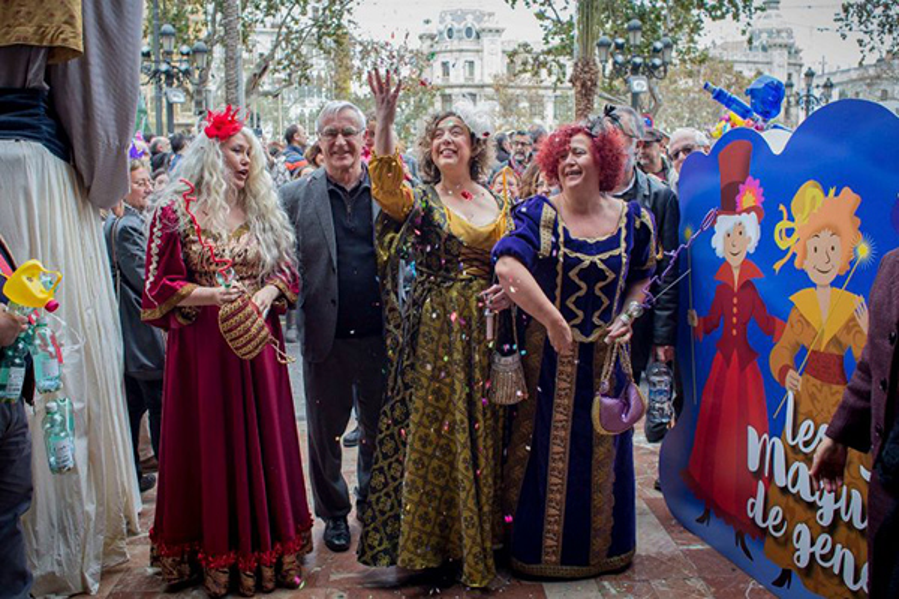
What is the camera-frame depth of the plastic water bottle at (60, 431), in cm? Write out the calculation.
Edge pixels: (56, 398), (59, 473)
Physical size parallel to the image plane ≈ 27.9 cm
Size in pixels = √((59 - 56)² + (473 - 398)²) = 75 px
Focal length ≈ 850 px
Distance = focal length × physical size / size in pixels = 850 × 27.9 / 75 = 316.2 cm
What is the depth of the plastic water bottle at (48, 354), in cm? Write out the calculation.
Edge pixels: (40, 314), (51, 392)
Physical size parallel to the image plane ≈ 28.3 cm
Size in pixels = √((51 - 40)² + (392 - 314)²) = 79 px
Distance = focal length × physical size / size in pixels = 850 × 28.3 / 79 = 304.5 cm
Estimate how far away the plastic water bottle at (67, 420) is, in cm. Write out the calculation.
Edge pixels: (62, 397), (73, 436)
Physical size parallel to the image plane ≈ 15.5 cm
Size in pixels = √((73 - 62)² + (436 - 397)²) = 41 px
Distance = focal length × physical size / size in pixels = 850 × 15.5 / 41 = 321.3 cm
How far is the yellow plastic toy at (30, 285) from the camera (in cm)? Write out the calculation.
Edge pixels: (0, 287), (58, 287)
Physical size parallel to the image plane ≈ 18.3 cm
Size in pixels = 58 - 0 = 58 px
Distance = focal length × physical size / size in pixels = 850 × 18.3 / 58 = 268.2 cm
